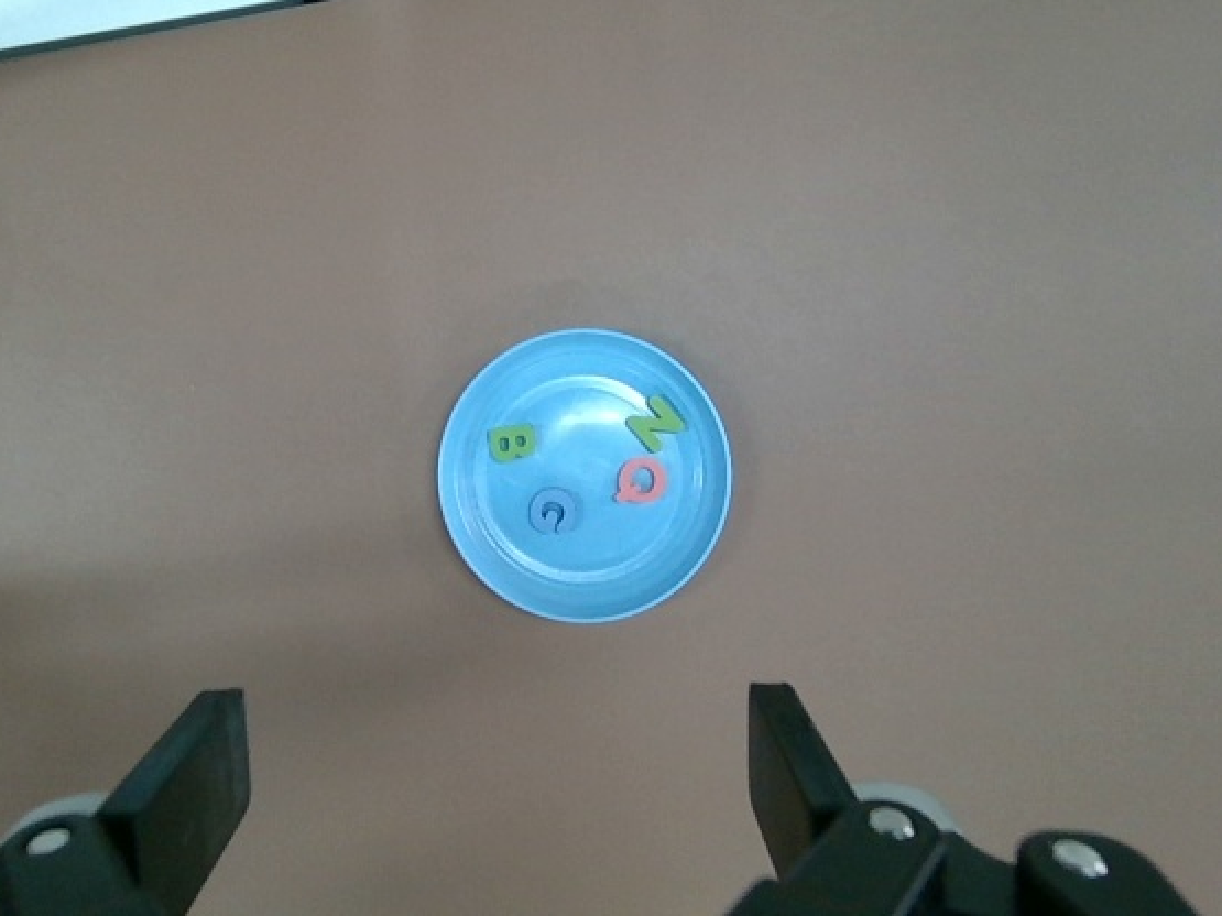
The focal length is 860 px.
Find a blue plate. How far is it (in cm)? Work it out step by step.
Pixel: (584, 448)
Endpoints: (584, 331), (584, 622)
Size in pixels = 622 − 331 = 291 px
Physical size ≈ 19.7 cm
Depth = focal length × physical size ÷ size in pixels = 860 × 19.7 ÷ 291 = 58.2 cm
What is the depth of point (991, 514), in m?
0.59
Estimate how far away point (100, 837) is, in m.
0.10
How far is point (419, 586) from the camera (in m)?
0.60
